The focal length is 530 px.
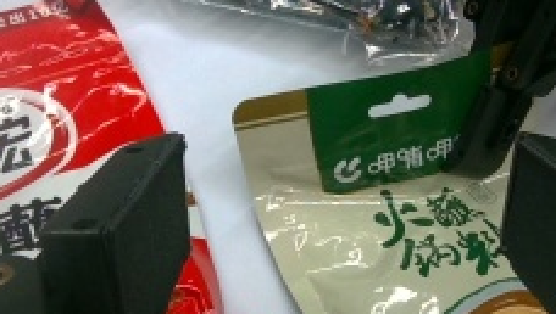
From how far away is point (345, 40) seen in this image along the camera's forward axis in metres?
0.284

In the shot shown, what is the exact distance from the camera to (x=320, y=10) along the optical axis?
0.282 m

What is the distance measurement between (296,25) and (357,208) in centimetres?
13.3

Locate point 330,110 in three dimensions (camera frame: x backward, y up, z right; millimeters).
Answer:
(-209, 18, 21)

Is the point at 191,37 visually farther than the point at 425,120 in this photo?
Yes

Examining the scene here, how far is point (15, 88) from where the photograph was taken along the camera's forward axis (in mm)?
253

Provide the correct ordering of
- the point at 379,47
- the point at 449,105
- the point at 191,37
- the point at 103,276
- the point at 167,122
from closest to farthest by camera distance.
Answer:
the point at 103,276 → the point at 449,105 → the point at 167,122 → the point at 379,47 → the point at 191,37

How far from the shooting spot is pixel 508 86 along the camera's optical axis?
7.75 inches

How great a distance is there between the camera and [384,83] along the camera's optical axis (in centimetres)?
20.3

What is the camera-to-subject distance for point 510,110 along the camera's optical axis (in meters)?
0.203

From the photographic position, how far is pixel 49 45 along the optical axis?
0.269 meters

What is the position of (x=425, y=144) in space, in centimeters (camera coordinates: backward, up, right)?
(-21.6, 0.5, 6.1)

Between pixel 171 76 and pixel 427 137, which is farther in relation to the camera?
pixel 171 76

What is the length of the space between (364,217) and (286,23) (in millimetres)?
142

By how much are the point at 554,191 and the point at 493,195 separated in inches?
5.18

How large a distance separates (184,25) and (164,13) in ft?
0.054

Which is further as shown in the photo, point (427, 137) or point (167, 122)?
point (167, 122)

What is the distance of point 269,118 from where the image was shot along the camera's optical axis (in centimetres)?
21.4

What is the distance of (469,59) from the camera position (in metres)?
0.199

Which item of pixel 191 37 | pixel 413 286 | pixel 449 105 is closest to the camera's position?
pixel 413 286

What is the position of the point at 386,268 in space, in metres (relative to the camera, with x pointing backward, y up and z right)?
(-0.195, -0.042, 0.041)

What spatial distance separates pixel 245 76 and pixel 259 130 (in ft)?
0.230

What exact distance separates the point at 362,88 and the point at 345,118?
1.4 centimetres
